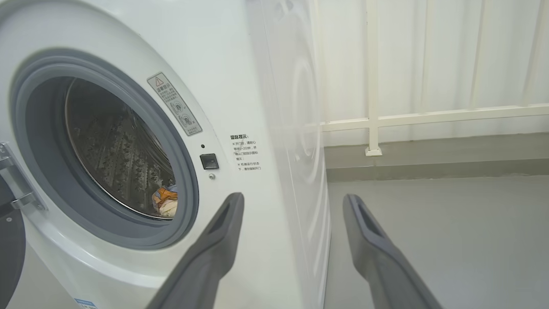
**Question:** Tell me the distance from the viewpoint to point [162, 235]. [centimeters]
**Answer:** 42.4

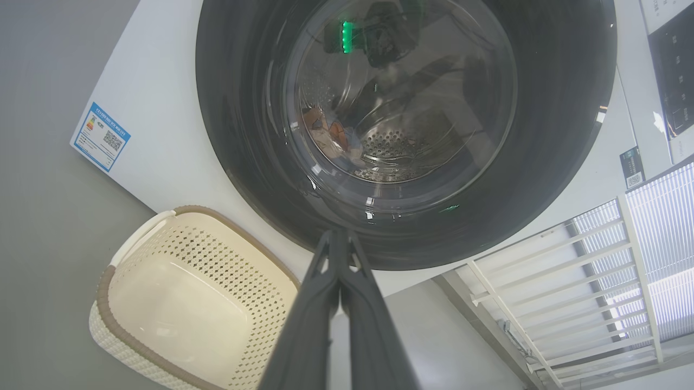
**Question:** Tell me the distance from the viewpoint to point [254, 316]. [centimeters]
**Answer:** 53.1

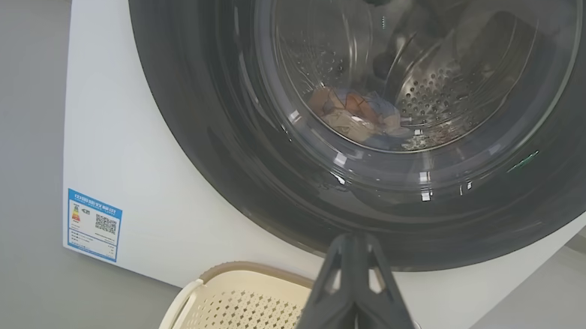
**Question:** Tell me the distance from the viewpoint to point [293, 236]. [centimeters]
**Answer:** 42.0

